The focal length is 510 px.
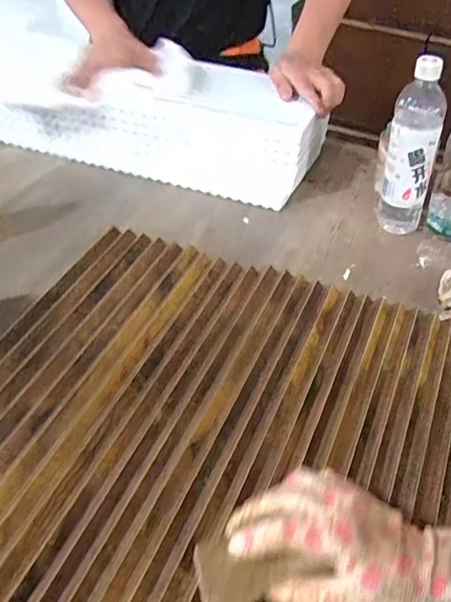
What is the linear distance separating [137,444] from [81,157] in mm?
596

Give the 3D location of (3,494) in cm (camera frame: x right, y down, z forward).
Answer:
(-17.6, 16.2, 43.8)

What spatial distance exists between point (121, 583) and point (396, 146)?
59.5 centimetres

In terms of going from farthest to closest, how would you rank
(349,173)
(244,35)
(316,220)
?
(244,35) > (349,173) > (316,220)

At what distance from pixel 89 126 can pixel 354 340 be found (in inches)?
22.25

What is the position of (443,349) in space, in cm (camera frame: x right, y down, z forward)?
(23.4, 5.4, 51.3)

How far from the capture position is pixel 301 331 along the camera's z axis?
0.553 metres

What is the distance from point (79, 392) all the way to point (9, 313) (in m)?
0.209

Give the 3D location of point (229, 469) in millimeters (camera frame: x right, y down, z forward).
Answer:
(5, 149, 435)

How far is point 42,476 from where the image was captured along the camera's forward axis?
44.6cm

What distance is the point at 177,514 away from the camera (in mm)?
407

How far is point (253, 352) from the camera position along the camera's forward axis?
54.2 centimetres

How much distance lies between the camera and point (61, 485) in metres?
0.438

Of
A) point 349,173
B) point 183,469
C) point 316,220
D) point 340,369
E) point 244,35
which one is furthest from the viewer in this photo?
point 244,35

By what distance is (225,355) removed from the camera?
548 millimetres

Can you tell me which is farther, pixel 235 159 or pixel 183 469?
pixel 235 159

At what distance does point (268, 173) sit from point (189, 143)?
0.131m

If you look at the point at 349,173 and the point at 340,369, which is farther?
the point at 349,173

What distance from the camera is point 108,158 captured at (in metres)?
0.906

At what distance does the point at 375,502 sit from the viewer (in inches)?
13.07

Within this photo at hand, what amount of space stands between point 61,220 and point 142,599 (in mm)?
574

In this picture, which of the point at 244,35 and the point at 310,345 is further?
the point at 244,35

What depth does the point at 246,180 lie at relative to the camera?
0.825 m
